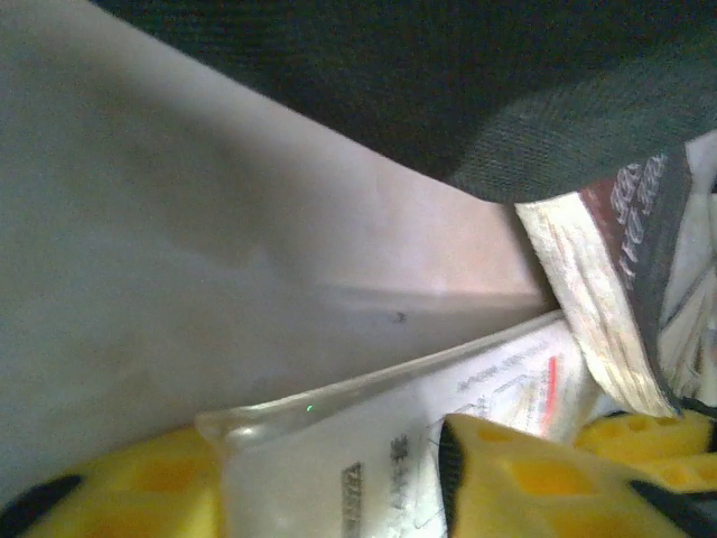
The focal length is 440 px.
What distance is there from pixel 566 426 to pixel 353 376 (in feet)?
0.407

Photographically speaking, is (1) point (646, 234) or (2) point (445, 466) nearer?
(2) point (445, 466)

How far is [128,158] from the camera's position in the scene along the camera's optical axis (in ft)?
0.235

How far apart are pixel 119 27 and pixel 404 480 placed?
119 mm

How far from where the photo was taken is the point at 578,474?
0.218 feet

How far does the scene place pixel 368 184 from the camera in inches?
4.08

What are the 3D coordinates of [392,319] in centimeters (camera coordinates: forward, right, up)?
(11.5, 1.1, -1.2)

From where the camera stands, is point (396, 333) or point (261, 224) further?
point (396, 333)

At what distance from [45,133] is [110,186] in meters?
0.011

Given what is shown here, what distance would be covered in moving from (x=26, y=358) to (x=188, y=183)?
3.7 centimetres

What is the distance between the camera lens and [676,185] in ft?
0.699

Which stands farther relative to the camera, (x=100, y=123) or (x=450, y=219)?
(x=450, y=219)

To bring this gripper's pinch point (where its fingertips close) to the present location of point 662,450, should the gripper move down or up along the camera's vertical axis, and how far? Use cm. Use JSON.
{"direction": "down", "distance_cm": 3.8}

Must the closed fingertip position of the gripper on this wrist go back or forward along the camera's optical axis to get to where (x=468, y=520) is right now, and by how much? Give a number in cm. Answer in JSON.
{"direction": "back", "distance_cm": 2.2}

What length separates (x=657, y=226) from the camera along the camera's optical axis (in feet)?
0.633

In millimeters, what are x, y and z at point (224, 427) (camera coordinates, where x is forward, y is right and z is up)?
(82, -24, -29)

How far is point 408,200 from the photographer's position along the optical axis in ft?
0.371

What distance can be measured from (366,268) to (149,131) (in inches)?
2.17

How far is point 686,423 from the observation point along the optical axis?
18.4 centimetres

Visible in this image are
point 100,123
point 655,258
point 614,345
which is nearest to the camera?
point 100,123

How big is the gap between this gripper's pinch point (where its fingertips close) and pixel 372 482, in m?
0.026

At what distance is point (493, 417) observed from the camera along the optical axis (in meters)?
0.144

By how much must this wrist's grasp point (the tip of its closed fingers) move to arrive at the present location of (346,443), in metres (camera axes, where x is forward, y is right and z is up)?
(0.011, -0.002, -0.006)

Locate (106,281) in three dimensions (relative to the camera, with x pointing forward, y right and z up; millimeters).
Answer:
(72, -40, -1)

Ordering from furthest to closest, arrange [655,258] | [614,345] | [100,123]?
[655,258], [614,345], [100,123]

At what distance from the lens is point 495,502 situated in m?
0.060
